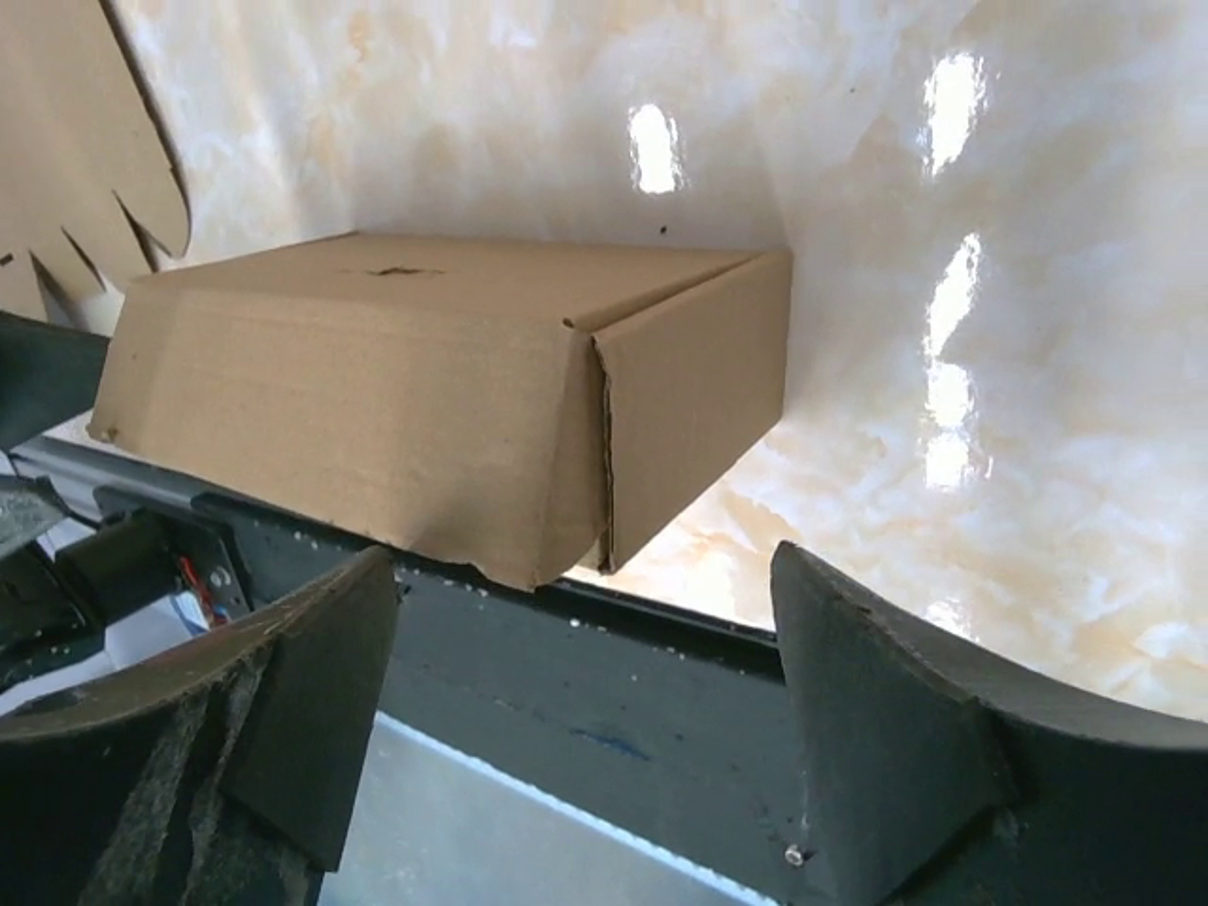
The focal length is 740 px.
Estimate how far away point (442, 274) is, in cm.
18.8
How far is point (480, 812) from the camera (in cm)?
42.8
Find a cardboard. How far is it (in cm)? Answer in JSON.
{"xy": [501, 406], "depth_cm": 13.7}
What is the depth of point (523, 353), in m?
0.135
